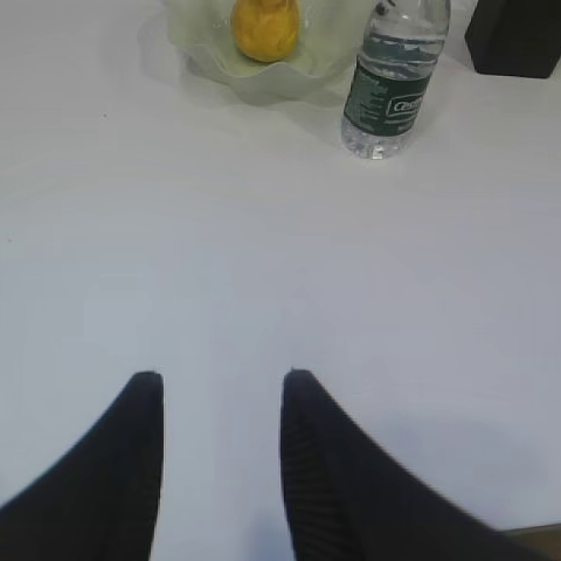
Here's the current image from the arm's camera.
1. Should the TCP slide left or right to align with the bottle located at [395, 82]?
Right, as far as I can tell.
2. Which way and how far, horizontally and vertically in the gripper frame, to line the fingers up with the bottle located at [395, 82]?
It's 13 cm right and 4 cm up in the gripper's frame.
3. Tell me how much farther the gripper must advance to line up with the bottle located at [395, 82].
Approx. 36 cm.
